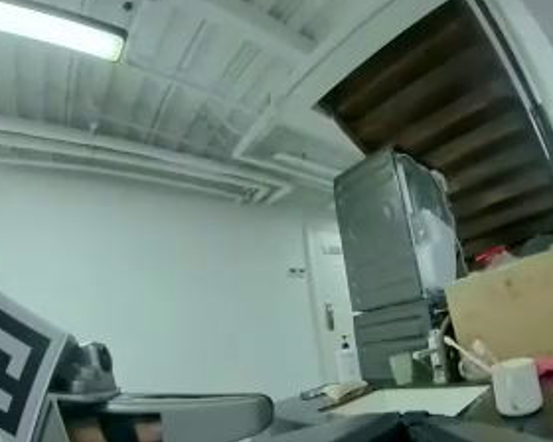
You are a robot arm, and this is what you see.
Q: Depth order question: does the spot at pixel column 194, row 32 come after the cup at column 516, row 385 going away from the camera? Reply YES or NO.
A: YES.
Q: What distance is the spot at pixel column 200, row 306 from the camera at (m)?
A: About 2.666m.
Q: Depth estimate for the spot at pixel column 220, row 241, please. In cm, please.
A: About 299.1cm.
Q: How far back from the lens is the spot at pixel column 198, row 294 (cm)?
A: About 270.1cm.
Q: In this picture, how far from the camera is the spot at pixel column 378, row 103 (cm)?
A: About 214.0cm.
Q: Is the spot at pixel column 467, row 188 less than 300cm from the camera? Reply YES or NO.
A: YES.
